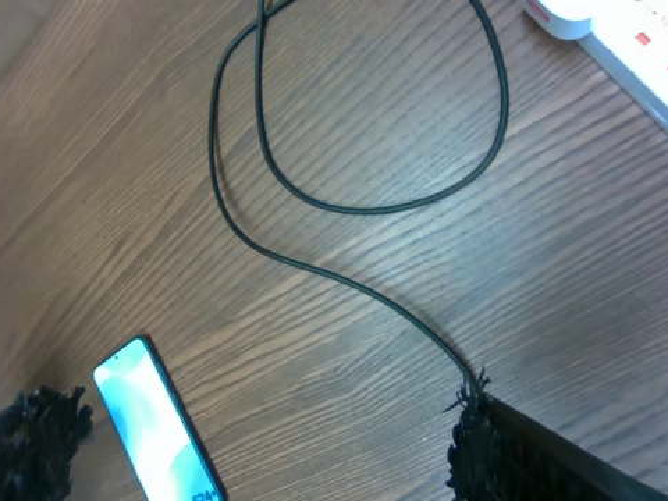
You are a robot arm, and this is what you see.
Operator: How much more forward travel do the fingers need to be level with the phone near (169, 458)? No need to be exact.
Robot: 20 centimeters.
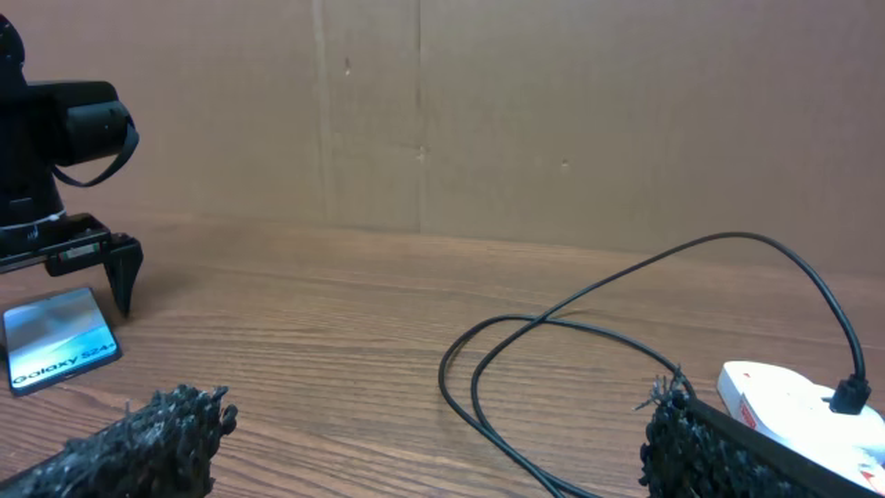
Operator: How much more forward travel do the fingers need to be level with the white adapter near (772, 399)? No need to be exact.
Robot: 15 centimeters.
